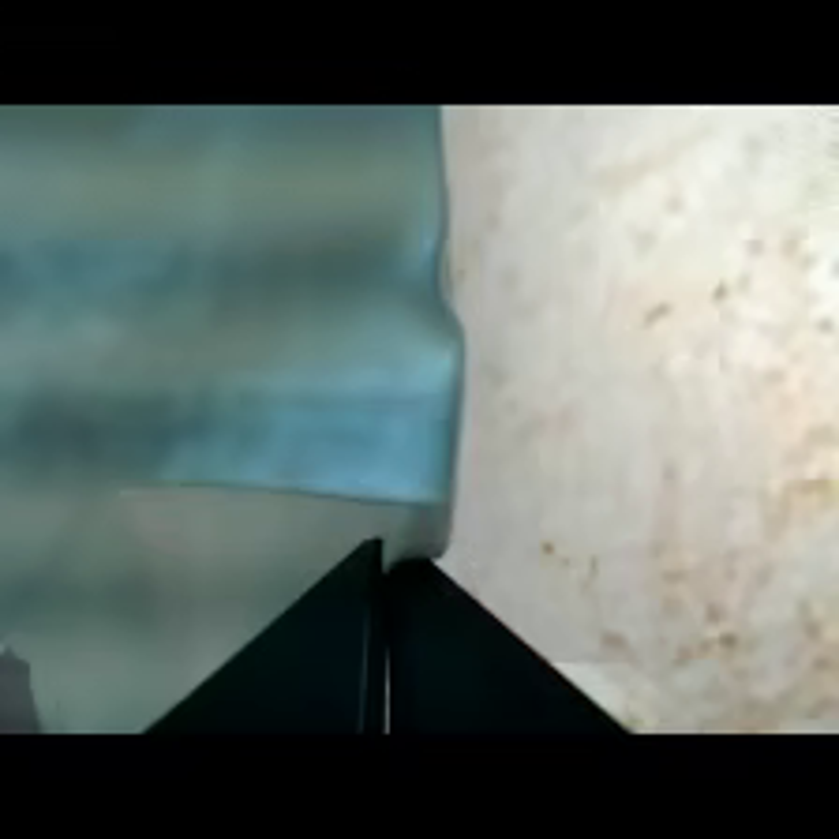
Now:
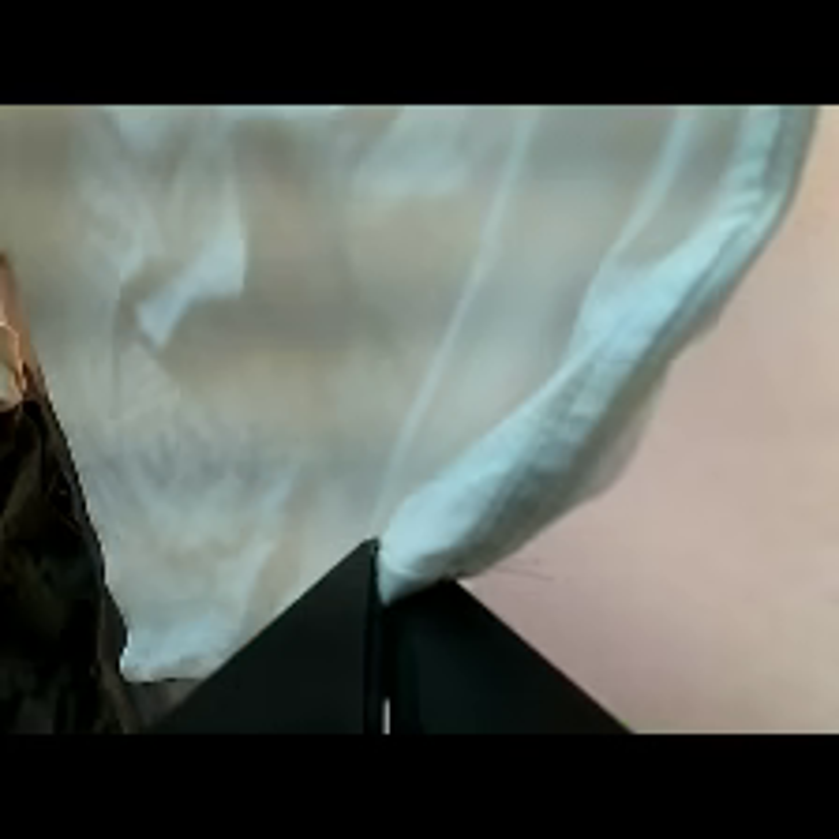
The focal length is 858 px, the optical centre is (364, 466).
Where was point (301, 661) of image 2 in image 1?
on the gripper
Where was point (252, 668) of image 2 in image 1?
on the gripper
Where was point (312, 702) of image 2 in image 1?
on the gripper
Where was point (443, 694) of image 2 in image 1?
on the gripper
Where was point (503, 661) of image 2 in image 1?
on the gripper
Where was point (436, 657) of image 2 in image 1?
on the gripper
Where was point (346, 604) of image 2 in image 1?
on the gripper
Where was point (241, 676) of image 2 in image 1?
on the gripper
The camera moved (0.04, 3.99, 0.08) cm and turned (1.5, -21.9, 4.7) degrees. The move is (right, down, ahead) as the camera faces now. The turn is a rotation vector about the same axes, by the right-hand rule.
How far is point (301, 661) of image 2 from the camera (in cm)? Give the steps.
Same point in image 1: it moves with the camera, so can't triangulate
Depth ≈ 11.4 cm
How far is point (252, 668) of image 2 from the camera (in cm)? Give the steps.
Same point in image 1: it moves with the camera, so can't triangulate
Depth ≈ 11.2 cm
